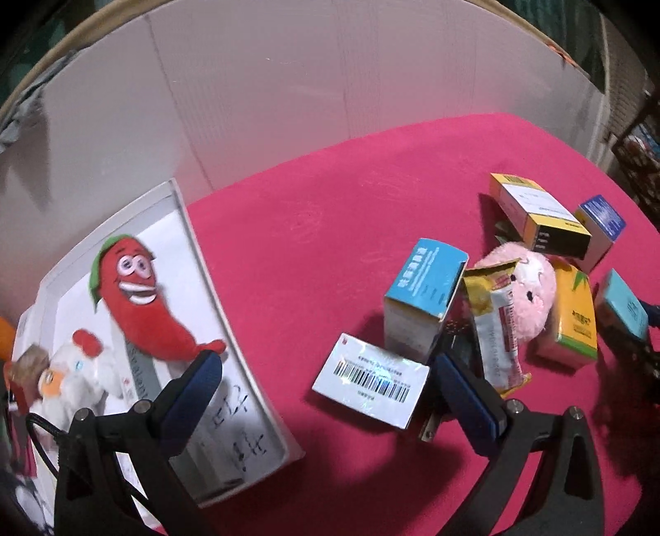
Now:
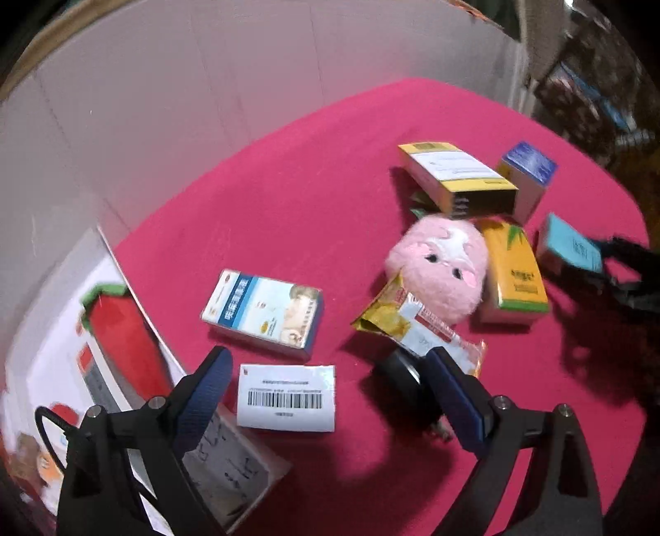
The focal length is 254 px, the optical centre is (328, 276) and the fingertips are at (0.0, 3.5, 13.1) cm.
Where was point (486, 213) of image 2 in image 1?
[561, 253]
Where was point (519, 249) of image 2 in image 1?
[582, 293]
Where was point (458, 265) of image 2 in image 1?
[531, 289]
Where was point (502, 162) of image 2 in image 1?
[579, 210]
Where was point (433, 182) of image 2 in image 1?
[520, 212]
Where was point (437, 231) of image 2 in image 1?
[518, 256]
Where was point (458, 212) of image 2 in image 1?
[538, 245]
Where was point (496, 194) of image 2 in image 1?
[573, 236]
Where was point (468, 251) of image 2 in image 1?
[542, 280]
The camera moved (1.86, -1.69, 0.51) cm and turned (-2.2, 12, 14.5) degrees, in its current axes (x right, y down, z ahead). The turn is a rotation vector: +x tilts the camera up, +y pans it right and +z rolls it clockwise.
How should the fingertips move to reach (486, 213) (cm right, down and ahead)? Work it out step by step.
Match in image 1: (561, 253)
Lens distortion: too large to triangulate
Depth by eye ≈ 15.5 cm
Right of the camera ≈ 11.6 cm
Down from the camera ≈ -4.6 cm
Offset = (right, down, depth) - fingertips = (11.6, -4.6, 15.5) - (0.0, 3.5, 13.1) = (11.6, -8.1, 2.4) cm
If I closed now, would that point be between the fingertips? no
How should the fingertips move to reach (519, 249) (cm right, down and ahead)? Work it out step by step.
Match in image 1: (582, 293)
Lens distortion: too large to triangulate
Depth by eye ≈ 15.2 cm
Right of the camera ≈ 14.5 cm
Down from the camera ≈ -2.1 cm
Offset = (right, down, depth) - fingertips = (14.5, -2.1, 15.2) - (0.0, 3.5, 13.1) = (14.5, -5.6, 2.1) cm
If I closed now, would that point be between the fingertips? no
